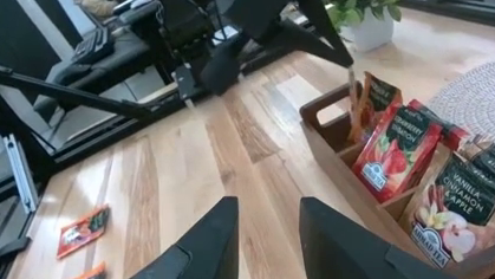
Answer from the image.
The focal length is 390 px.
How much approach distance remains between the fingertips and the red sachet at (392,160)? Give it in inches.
7.0
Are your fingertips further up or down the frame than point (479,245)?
up
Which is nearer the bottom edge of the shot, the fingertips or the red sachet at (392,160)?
the fingertips
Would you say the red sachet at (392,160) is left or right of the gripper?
right
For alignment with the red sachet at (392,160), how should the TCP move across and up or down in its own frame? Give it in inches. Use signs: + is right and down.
(4.4, 2.3)
